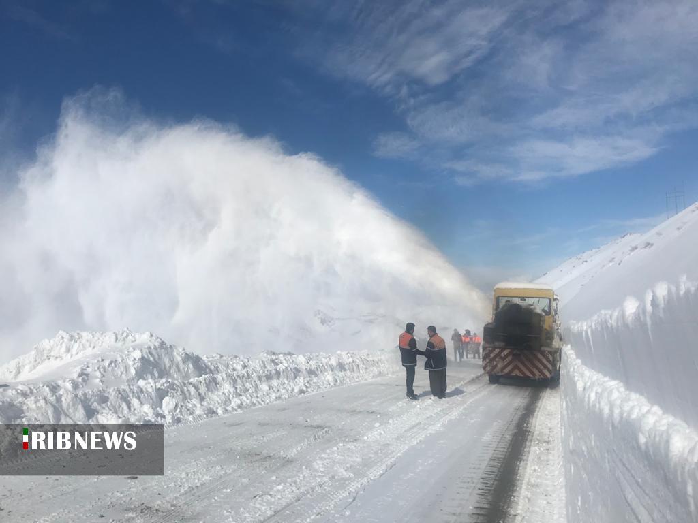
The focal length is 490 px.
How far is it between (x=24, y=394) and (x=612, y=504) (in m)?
8.46

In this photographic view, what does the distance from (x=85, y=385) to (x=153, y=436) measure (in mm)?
2491

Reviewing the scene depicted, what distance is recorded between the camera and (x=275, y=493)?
17.3ft

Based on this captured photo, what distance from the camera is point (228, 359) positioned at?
15.3 m

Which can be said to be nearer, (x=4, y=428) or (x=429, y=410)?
(x=4, y=428)

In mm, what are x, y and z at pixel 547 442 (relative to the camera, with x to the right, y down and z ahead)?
(3089, 2834, 7668)

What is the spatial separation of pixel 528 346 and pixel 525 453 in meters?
7.92

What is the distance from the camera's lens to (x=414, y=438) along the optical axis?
777 cm

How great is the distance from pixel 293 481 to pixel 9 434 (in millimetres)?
4204

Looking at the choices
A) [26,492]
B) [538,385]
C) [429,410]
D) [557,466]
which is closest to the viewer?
[26,492]

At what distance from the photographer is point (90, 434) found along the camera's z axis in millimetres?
7633

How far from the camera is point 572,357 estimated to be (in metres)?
7.76

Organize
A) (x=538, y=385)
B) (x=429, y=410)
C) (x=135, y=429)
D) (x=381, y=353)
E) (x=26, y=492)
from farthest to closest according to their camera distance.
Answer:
(x=381, y=353) → (x=538, y=385) → (x=429, y=410) → (x=135, y=429) → (x=26, y=492)

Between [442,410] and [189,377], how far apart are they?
20.4ft

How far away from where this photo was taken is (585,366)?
17.7 feet

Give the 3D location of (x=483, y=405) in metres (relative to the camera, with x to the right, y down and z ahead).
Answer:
(3.05, 3.27, 11.13)

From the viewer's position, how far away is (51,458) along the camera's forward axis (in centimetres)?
633

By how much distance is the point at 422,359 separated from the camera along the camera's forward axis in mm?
23375

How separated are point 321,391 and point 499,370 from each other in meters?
5.42

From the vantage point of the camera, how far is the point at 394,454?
6820 millimetres

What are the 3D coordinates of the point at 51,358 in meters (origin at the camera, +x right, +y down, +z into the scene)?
(-8.28, 2.70, 13.68)

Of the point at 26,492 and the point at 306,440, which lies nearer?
the point at 26,492

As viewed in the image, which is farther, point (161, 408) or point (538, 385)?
point (538, 385)
